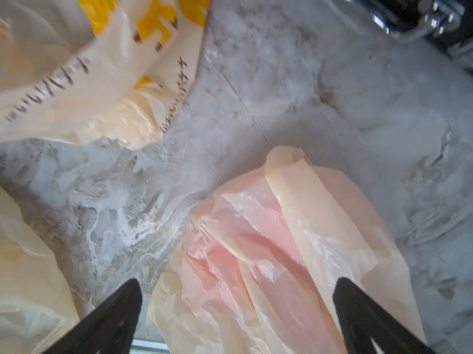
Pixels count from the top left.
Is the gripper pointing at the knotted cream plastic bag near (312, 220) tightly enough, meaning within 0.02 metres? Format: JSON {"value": false}
